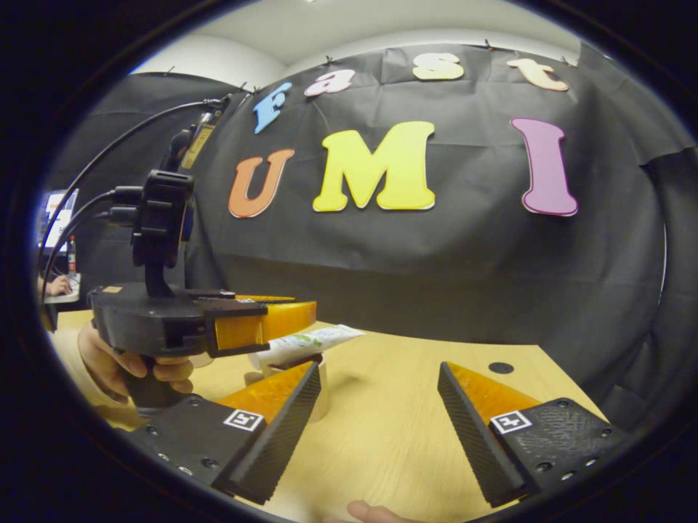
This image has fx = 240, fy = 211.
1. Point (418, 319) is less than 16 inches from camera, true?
No.
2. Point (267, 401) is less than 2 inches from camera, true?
No.
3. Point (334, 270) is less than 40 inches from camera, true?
Yes.
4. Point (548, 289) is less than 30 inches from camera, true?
Yes.
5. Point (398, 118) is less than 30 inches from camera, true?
Yes.
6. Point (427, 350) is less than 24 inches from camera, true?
Yes.
